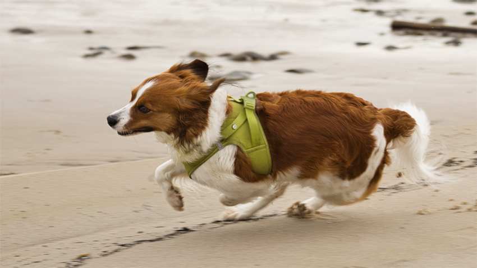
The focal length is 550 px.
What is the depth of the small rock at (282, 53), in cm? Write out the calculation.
Endpoints: (272, 54), (290, 52)
Physical size ≈ 36.4 cm
Size in the image = √((290 - 272)² + (54 - 52)²) = 18 px
Distance from the camera = focal length · physical size / size in the image = 550 · 36.4 / 18 = 1112.2 cm
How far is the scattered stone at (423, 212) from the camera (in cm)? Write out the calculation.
Endpoints: (416, 212), (431, 212)
Physical size ≈ 10.3 cm
Size in the image = 431 - 416 = 15 px
Distance from the camera = focal length · physical size / size in the image = 550 · 10.3 / 15 = 377.7 cm
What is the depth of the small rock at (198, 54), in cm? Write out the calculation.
Endpoints: (188, 54), (208, 55)
Physical size ≈ 38.2 cm
Size in the image = √((208 - 188)² + (55 - 54)²) = 20 px
Distance from the camera = focal length · physical size / size in the image = 550 · 38.2 / 20 = 1050.5 cm
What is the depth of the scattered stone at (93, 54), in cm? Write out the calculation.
Endpoints: (82, 57), (103, 52)
Physical size ≈ 39.3 cm
Size in the image = √((103 - 82)² + (57 - 52)²) = 22 px
Distance from the camera = focal length · physical size / size in the image = 550 · 39.3 / 22 = 982.5 cm
